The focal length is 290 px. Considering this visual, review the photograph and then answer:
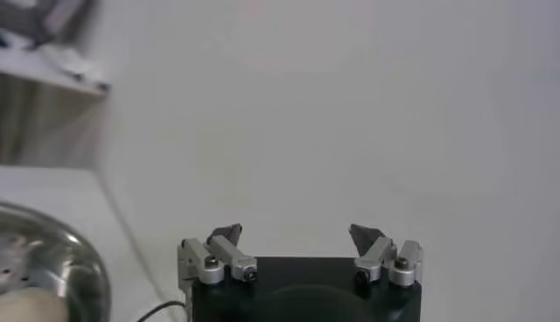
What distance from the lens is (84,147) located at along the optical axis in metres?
0.885

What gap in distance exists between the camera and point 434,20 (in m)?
0.309

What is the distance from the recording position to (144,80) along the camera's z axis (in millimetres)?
699

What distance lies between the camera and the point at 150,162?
0.653 meters

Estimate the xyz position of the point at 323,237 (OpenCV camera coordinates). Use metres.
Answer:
(0.052, 0.098, 0.372)

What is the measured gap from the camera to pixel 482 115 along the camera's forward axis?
0.281m

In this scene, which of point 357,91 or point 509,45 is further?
point 357,91

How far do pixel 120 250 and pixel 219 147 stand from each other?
13.75 inches

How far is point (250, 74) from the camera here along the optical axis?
0.475 m

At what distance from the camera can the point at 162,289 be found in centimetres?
59.1

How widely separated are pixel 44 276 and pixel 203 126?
0.317 m

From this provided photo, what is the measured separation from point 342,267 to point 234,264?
0.058 m

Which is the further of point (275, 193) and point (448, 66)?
point (275, 193)

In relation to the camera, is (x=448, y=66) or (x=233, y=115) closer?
(x=448, y=66)

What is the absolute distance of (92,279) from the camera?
31.2 cm

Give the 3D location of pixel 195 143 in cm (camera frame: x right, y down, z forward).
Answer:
(-17.0, -3.5, 55.4)

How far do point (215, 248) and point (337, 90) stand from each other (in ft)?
0.908

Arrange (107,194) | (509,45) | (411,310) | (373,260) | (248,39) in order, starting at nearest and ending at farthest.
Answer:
(411,310), (373,260), (509,45), (248,39), (107,194)

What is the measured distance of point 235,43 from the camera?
50.2cm

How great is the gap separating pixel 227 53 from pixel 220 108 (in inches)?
3.94

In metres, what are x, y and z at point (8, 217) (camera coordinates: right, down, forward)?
(-0.325, 0.065, 0.336)

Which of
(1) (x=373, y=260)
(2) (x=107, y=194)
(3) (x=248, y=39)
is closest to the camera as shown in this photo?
(1) (x=373, y=260)

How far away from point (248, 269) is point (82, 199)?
72.9 cm
